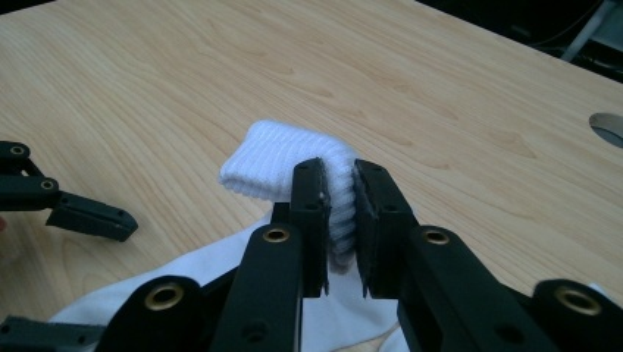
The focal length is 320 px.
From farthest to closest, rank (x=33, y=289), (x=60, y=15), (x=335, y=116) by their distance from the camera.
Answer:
(x=60, y=15) → (x=335, y=116) → (x=33, y=289)

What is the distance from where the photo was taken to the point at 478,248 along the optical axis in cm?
20.1

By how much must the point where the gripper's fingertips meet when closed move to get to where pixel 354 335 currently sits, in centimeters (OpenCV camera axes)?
(1.4, 7.7, 5.4)

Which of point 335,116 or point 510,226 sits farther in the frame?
point 335,116

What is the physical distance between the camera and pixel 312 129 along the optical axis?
26.1 centimetres

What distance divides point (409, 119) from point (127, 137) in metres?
0.229

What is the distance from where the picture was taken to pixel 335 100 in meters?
0.286

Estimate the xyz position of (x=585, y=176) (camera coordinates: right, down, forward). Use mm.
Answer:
(212, 1, 244)

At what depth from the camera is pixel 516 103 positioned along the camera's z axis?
11.71 inches

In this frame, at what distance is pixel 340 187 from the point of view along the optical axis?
0.100 m

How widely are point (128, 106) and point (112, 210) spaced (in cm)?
12.6

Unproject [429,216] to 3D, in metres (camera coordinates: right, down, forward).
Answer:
(0.080, 0.027, 0.214)

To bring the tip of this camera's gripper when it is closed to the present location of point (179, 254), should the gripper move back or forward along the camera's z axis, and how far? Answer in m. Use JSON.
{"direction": "forward", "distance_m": 0.077}

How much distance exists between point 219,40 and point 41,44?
6.89 inches

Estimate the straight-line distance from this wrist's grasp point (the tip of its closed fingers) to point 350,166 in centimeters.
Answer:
1.2

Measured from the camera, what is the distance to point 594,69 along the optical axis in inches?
49.47

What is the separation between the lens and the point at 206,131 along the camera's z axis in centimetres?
25.4

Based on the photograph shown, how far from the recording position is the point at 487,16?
146.8cm

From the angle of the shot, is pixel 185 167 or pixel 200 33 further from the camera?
pixel 200 33

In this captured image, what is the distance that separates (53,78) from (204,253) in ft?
0.779

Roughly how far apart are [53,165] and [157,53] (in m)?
0.151

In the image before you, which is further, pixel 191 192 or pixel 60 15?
pixel 60 15

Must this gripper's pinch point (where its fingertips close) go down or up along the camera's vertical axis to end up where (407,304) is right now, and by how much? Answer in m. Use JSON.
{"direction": "down", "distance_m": 0.024}

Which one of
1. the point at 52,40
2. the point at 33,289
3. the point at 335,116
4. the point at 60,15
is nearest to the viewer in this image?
the point at 33,289

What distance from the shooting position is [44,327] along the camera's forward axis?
0.132m

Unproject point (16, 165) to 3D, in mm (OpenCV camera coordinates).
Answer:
(-148, -5, 159)

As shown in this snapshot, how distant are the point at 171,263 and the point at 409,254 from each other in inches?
6.11
